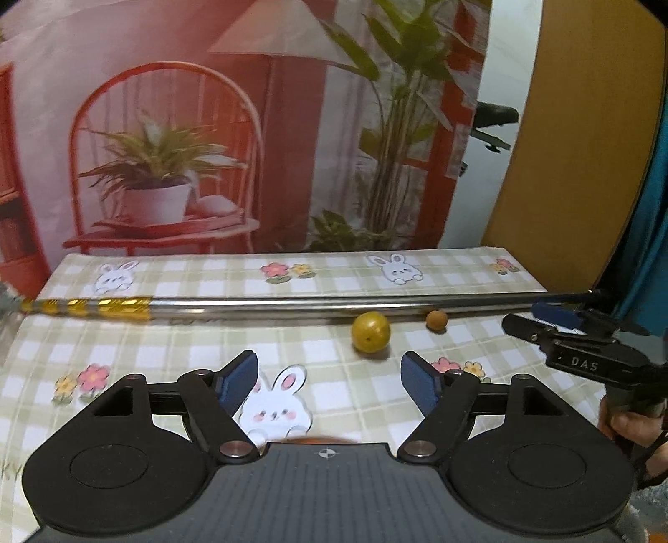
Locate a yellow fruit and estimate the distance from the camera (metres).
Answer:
(371, 333), 0.324 metres

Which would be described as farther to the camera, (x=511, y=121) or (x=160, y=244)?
(x=511, y=121)

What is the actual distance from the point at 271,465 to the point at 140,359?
11.88 inches

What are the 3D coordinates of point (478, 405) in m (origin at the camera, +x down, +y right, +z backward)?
(0.040, 0.049, -0.087)

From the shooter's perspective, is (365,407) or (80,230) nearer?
(365,407)

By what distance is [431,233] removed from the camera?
775mm

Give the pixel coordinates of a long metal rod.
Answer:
(292, 303)

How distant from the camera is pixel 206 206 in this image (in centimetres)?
57.1

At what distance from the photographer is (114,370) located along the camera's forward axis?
10.47 inches

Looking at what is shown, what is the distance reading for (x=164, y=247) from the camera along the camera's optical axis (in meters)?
0.59

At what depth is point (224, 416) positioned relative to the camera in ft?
0.24

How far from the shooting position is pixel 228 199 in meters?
0.58

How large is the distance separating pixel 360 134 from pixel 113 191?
501 mm

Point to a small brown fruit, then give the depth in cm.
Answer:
(436, 320), 37.5 cm

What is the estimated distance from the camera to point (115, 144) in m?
0.43

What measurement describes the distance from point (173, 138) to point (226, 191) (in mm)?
150

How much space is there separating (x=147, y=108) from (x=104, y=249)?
30.7 cm

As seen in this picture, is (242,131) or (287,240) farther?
(287,240)

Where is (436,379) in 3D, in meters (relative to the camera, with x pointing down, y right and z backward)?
(0.034, 0.037, -0.100)

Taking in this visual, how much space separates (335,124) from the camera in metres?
0.55
